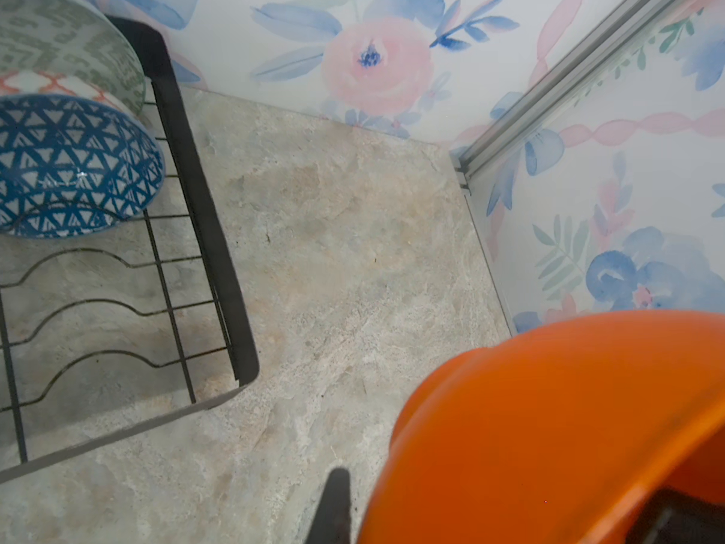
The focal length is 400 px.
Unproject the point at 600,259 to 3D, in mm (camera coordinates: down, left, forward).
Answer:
(-15, -303, 501)

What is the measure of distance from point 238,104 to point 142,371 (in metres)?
0.275

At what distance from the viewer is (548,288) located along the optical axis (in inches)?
22.10

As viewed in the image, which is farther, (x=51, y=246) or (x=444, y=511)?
(x=51, y=246)

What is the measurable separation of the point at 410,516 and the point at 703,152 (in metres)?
0.526

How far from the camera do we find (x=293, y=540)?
1.000 ft

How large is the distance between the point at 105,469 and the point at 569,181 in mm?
571

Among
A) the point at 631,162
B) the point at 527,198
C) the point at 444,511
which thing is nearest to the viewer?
the point at 444,511

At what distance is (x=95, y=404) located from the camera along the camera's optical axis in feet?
0.894

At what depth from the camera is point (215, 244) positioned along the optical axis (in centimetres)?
29.5

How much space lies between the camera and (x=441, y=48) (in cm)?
46.0

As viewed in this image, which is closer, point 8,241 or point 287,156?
point 8,241

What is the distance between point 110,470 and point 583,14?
2.012 ft

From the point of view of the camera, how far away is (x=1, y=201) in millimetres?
265

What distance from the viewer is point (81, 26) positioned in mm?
260

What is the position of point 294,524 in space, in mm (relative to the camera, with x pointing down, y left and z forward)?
(177, 51, 309)

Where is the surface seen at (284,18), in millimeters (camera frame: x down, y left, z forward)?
(-231, 76, 389)

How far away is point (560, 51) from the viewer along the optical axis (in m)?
0.503

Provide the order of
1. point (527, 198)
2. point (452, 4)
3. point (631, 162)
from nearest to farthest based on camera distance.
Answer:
point (452, 4) → point (631, 162) → point (527, 198)

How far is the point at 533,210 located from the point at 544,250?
0.058 metres

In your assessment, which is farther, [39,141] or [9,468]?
[39,141]

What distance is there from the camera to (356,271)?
0.430 metres

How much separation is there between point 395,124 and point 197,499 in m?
0.463
